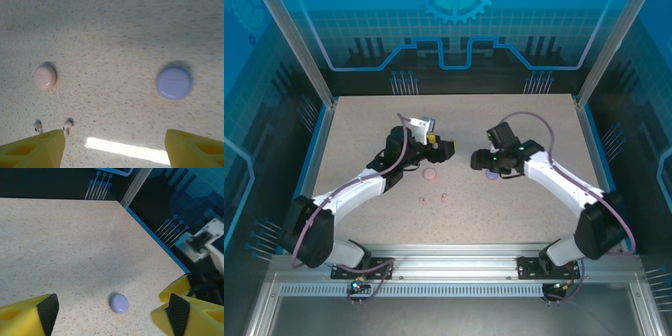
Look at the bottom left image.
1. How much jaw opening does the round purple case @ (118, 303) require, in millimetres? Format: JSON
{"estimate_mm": 50}
